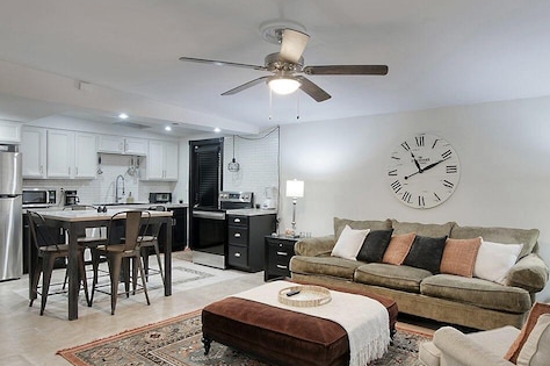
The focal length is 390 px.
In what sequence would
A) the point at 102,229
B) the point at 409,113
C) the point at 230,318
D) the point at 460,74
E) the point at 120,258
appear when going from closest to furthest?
the point at 230,318 < the point at 460,74 < the point at 120,258 < the point at 409,113 < the point at 102,229

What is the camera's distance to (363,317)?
2.61 m

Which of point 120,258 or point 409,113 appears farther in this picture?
point 409,113

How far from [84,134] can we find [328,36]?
17.6 ft

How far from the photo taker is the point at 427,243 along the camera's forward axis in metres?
3.99

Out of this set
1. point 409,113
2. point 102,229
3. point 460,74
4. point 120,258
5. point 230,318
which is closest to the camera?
point 230,318

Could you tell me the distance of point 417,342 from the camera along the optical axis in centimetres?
317

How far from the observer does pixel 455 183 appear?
4.41m

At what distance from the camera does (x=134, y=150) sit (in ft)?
24.6

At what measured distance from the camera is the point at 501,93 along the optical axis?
12.7 ft

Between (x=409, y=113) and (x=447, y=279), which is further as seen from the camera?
(x=409, y=113)

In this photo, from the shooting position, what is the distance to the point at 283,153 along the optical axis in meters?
6.28

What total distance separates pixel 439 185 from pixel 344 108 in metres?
1.52

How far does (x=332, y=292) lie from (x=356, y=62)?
1.93 m

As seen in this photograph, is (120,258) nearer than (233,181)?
Yes

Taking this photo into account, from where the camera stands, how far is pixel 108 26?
280 cm

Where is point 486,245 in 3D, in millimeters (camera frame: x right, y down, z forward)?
(2083, 616, 3651)

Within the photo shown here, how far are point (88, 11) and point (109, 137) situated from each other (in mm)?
4834

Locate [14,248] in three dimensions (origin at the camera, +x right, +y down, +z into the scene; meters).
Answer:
(-3.42, 0.86, 5.43)

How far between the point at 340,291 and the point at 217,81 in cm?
240

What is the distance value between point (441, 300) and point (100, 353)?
284 centimetres

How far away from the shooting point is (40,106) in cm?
449

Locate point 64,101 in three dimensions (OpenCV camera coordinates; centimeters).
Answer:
(-211, -82, 412)
